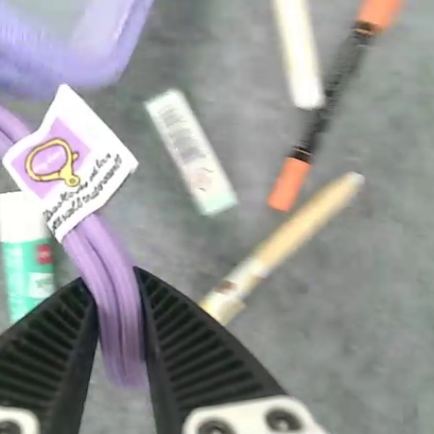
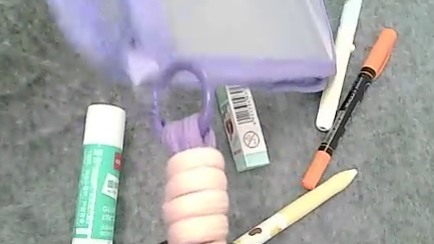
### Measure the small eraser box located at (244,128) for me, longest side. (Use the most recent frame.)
I'd guess 1.9 inches.

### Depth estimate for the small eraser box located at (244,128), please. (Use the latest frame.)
About 10.3 inches from the camera.

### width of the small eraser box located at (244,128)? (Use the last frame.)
About 0.8 inches, judging by the image.

